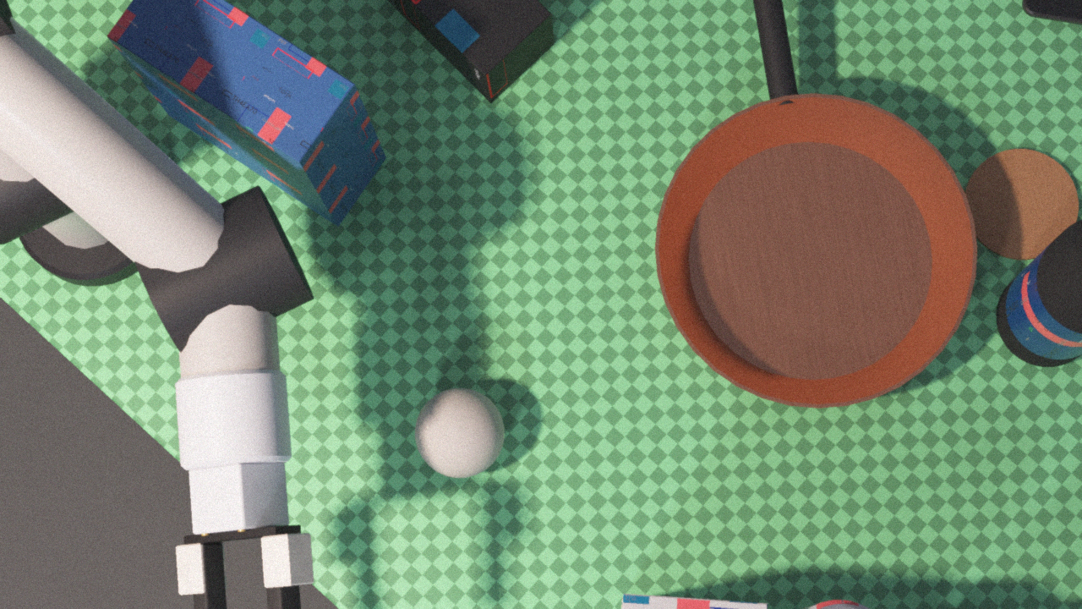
**How far away from the viewer does the pan at (x=814, y=244) sit? Give it in meters. Digits only.**
1.57

**Give an estimate of the distance between the ball at (x=459, y=432) and the spot at pixel (x=1055, y=279). Give it in meters. Digits only.**
0.44

**Camera-to-spot at pixel (x=854, y=0) range? Give it in meters. Digits only.**
1.61

**Estimate how far the box at (x=254, y=98) lies from the coaster at (x=1020, y=202) in the physical scene. Give it in meters. Digits only.**
0.59

**Could you estimate how far the ball at (x=459, y=432) is from the camera? Give it in meters. Digits only.**
1.49

**For this image, determine the depth of the coaster at (x=1020, y=202). Give it in meters. Digits only.**
1.57

**Report the point-to-point distance between the pan at (x=814, y=244) and the spot at pixel (x=910, y=296). Give it in meters. Digits only.**
0.08

**Is the box at (x=254, y=98) nearer than 3.5 m to the camera or not?**
Yes.

